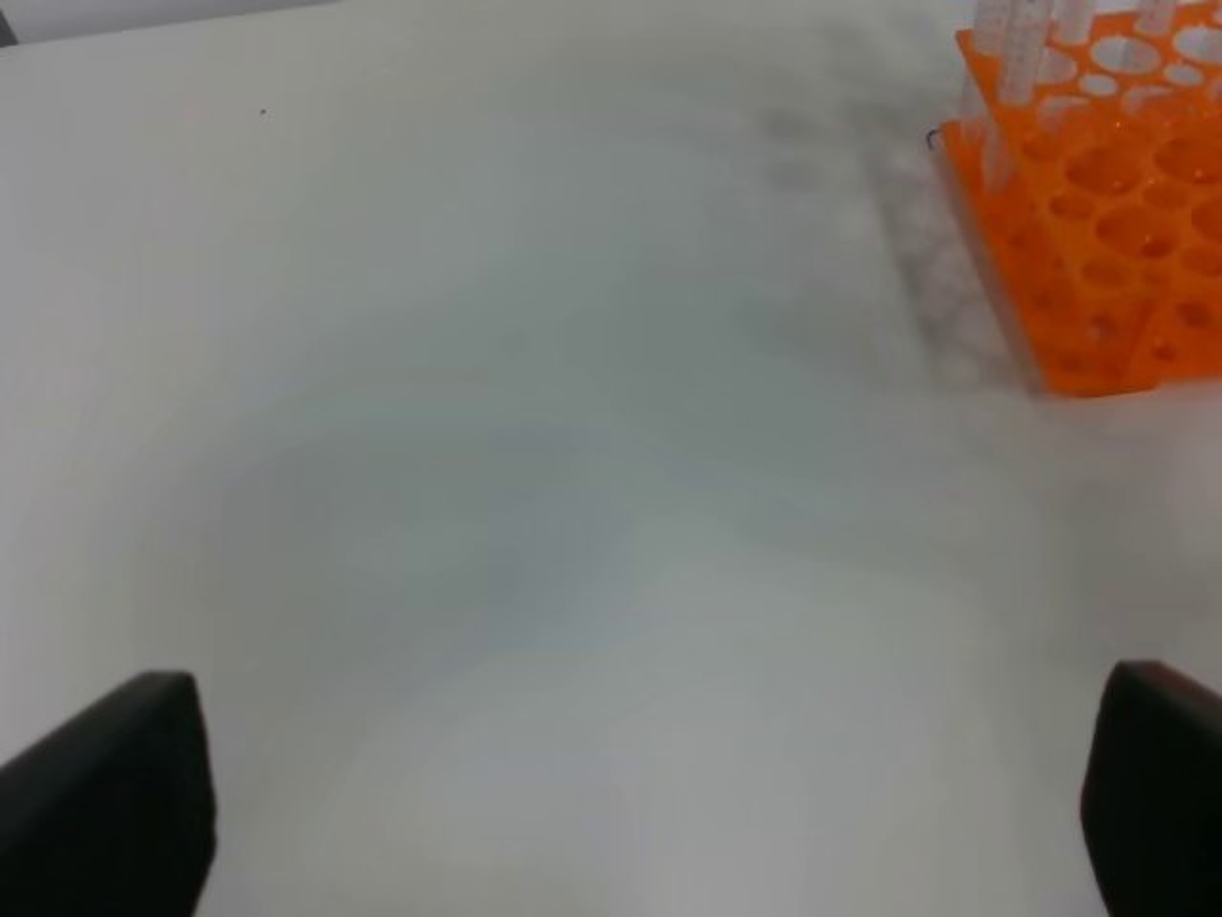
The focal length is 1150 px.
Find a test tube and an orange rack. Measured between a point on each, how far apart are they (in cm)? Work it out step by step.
Test tube: pixel (1024, 39), depth: about 43.0 cm
Orange rack: pixel (1089, 182), depth: about 42.8 cm
Difference in the image plane: about 5.8 cm
Depth difference = 43.0 - 42.8 = 0.2 cm
Total distance = sqrt(difference in the image plane^2 + depth difference^2) = sqrt(5.8^2 + 0.2^2) = 5.8 cm
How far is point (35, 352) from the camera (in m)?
0.449
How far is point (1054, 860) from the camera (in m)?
0.319
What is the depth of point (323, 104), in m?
0.550
